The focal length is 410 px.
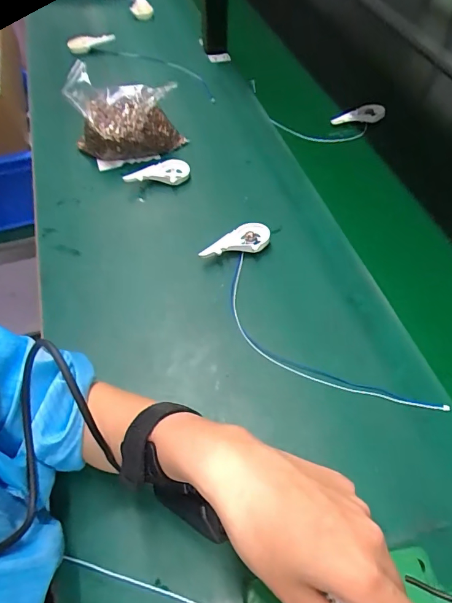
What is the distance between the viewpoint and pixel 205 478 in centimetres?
21.4

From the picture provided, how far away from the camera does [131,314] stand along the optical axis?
48.3 cm

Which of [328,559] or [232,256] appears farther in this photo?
[232,256]

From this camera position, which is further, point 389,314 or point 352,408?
point 389,314

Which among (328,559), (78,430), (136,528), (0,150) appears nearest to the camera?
(328,559)

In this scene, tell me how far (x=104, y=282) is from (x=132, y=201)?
153 millimetres

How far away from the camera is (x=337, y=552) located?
0.632 feet

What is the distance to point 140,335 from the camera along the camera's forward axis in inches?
18.32

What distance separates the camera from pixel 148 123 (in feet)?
2.090

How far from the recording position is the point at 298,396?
0.422 meters

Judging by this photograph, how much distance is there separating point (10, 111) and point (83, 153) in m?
0.267

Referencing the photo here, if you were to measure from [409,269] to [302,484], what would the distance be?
0.745 meters

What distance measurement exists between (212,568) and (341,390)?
199 mm

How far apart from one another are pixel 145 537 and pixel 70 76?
2.133ft

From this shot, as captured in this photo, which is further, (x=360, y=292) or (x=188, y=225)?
(x=188, y=225)

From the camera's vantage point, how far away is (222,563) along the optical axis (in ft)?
1.088

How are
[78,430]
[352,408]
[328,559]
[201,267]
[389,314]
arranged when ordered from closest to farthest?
[328,559] → [78,430] → [352,408] → [389,314] → [201,267]

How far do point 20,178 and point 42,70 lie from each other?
0.222 m

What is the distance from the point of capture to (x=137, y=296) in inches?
19.82

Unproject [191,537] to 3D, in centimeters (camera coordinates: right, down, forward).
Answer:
(-2.8, 19.6, 34.3)

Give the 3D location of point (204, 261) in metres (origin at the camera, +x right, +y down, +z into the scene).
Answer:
(-0.027, -0.050, 0.521)

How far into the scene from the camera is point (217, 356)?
0.442 meters

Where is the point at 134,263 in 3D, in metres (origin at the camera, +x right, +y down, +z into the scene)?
(-0.119, -0.050, 0.536)
